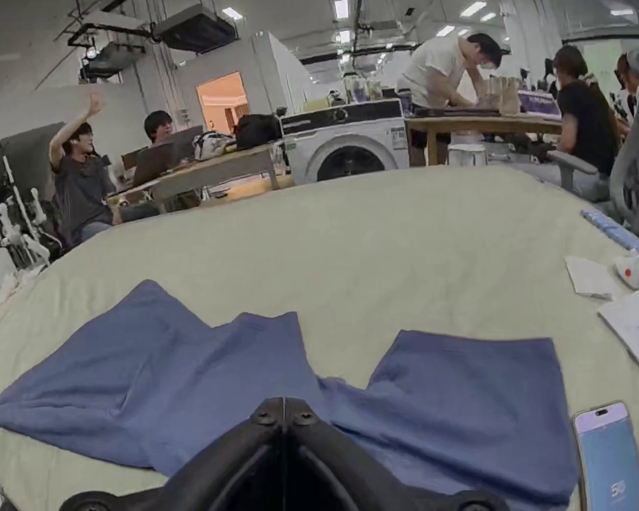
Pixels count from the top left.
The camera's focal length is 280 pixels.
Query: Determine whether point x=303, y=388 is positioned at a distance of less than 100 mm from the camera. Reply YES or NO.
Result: NO
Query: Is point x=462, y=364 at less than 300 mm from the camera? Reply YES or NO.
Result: YES
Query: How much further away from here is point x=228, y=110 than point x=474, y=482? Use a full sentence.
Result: Along the viewing axis, point x=228, y=110 lies beyond point x=474, y=482 by 5394 mm.
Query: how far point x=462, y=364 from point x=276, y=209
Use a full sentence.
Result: From point x=462, y=364 to point x=276, y=209 it is 668 mm.
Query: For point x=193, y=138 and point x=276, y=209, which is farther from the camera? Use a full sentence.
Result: Comparing point x=276, y=209 and point x=193, y=138, the more distant object is point x=193, y=138.
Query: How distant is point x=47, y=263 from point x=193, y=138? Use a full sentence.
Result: As the crow flies, point x=193, y=138 to point x=47, y=263 is 2281 mm.
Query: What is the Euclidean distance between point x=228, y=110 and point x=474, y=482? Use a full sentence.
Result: The distance separating point x=228, y=110 and point x=474, y=482 is roughly 6745 mm.
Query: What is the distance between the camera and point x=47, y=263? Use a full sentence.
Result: Relative to the camera, point x=47, y=263 sits at a depth of 1940 mm.
